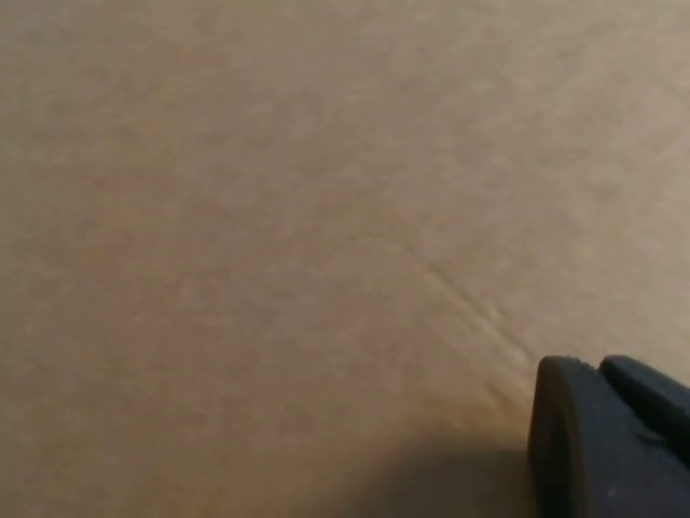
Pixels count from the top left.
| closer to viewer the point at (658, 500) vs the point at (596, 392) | The point at (658, 500) |
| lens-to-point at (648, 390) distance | 9.7 cm |
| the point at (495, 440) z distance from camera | 12.5 cm |
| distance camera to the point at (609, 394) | 9.6 cm |
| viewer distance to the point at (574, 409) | 9.0 cm |
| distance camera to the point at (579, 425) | 8.6 cm |
